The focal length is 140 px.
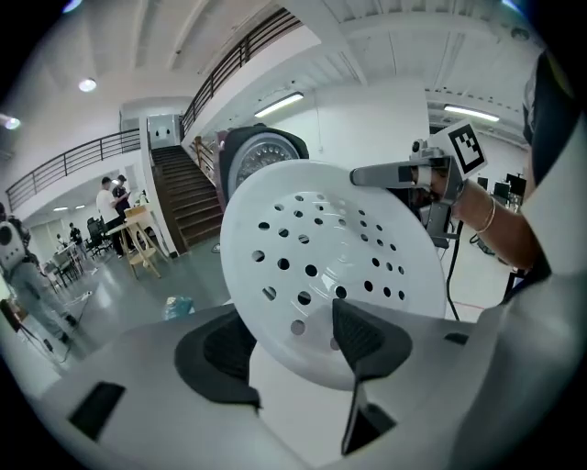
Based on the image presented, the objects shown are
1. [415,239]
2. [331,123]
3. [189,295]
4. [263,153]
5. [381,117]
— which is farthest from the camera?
[331,123]

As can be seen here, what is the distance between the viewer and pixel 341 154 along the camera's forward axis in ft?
7.599

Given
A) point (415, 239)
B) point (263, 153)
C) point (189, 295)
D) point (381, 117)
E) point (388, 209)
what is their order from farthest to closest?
point (381, 117)
point (189, 295)
point (263, 153)
point (388, 209)
point (415, 239)

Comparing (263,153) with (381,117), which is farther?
(381,117)

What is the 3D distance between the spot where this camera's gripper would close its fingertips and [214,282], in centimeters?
157.4

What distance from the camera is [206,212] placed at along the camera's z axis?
2477 millimetres

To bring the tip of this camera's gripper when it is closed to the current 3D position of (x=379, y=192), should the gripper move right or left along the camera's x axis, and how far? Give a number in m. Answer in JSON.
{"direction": "right", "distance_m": 0.113}

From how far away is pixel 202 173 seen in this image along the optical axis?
10.362 feet

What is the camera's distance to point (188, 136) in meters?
3.030

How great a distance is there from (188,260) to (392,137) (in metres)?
3.615

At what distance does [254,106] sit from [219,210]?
2.484m

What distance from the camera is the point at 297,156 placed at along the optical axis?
33.1cm

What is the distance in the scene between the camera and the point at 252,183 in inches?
4.71

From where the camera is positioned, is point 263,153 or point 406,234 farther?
point 263,153

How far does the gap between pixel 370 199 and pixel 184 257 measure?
2.278m

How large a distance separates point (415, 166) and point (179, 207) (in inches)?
127.36

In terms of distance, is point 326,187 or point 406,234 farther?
point 326,187

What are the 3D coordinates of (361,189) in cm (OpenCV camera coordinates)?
(9.6, -6.3, 18.1)

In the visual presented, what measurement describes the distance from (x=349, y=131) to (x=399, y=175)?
2741mm

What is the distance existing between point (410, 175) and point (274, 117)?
3757 millimetres

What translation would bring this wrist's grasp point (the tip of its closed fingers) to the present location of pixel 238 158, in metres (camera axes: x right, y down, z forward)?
(-0.102, -0.183, 0.101)

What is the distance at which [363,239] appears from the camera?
14.1 centimetres

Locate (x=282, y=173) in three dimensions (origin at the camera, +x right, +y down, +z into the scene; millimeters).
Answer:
(-12, -60, 129)

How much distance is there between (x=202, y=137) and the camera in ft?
9.759

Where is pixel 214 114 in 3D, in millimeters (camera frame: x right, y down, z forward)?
(-1677, -2516, 2121)

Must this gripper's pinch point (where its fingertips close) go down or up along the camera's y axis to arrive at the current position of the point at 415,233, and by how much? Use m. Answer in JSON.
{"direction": "up", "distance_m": 0.054}

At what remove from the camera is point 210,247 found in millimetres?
1928
